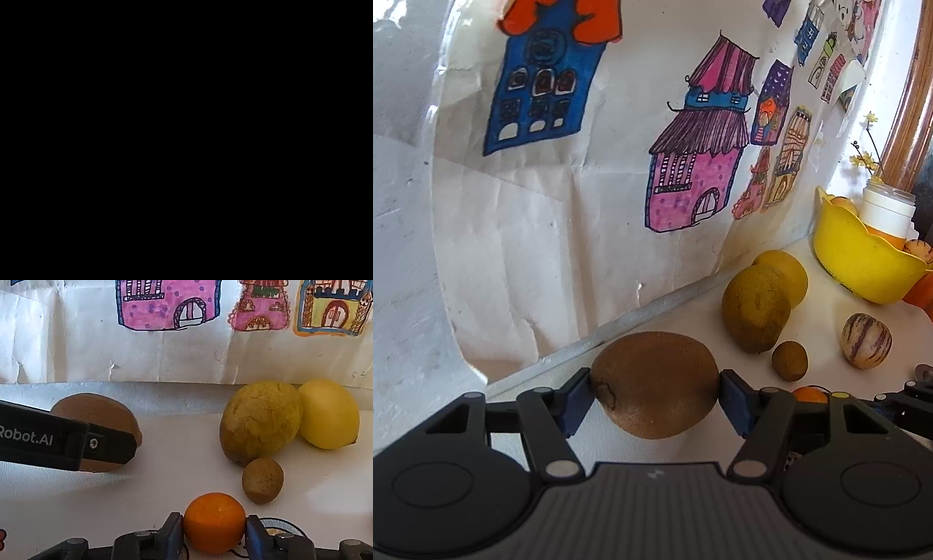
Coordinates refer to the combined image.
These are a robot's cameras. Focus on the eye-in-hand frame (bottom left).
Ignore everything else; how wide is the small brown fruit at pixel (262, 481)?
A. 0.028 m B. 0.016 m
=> A.
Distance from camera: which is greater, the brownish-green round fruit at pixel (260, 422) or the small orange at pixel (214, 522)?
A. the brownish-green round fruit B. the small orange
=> A.
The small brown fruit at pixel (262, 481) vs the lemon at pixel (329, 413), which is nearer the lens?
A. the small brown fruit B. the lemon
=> A.
